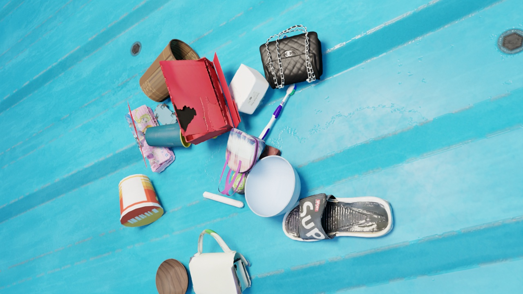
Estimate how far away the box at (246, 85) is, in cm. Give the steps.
Edge pixels: (261, 73), (238, 111)
Physical size ~ 12.0 cm
Size in pixels = sqrt((261 - 238)**2 + (111 - 73)**2) = 44 px
Focal length ~ 370 px
Depth = focal length * physical size / size in pixels = 370 * 12.0 / 44 = 100.9 cm
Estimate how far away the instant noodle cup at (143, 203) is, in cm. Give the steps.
Edge pixels: (140, 174), (140, 226)
Physical size ~ 15.9 cm
Size in pixels = 226 - 174 = 52 px
Depth = focal length * physical size / size in pixels = 370 * 15.9 / 52 = 113.1 cm
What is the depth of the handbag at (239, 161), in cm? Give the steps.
Edge pixels: (249, 134), (223, 194)
Physical size ~ 16.9 cm
Size in pixels = sqrt((249 - 223)**2 + (194 - 134)**2) = 65 px
Depth = focal length * physical size / size in pixels = 370 * 16.9 / 65 = 96.2 cm
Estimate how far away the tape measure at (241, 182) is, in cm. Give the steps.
Edge pixels: (245, 172), (240, 194)
Physical size ~ 5.9 cm
Size in pixels = sqrt((245 - 240)**2 + (194 - 172)**2) = 23 px
Depth = focal length * physical size / size in pixels = 370 * 5.9 / 23 = 94.9 cm
